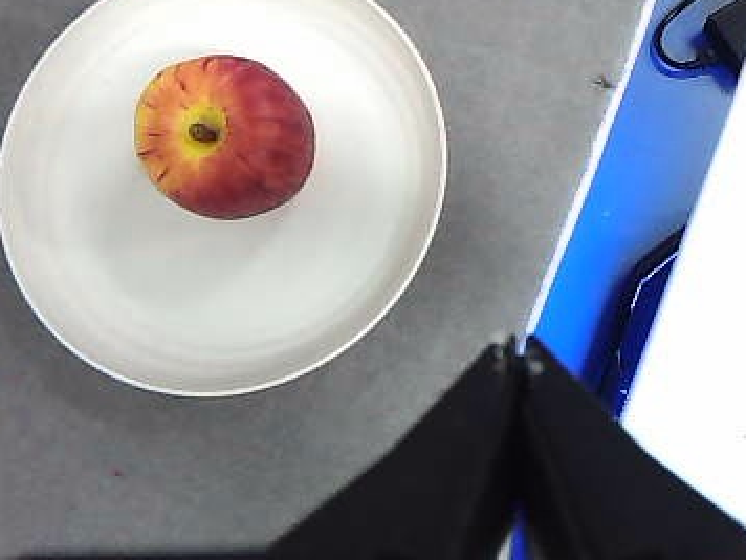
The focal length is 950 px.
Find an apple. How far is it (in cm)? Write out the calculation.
Location: (223, 133)
Edges: (135, 137), (313, 137)
Size in the image = 313 - 135 = 178 px
Actual size ≈ 7.2 cm
Depth = focal length * actual size / size in the image = 950 * 7.2 / 178 = 38.4 cm
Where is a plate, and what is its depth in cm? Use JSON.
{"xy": [177, 300], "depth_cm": 42.7}
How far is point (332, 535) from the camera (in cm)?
8.0
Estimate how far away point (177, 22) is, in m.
0.451
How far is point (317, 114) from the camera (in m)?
0.447
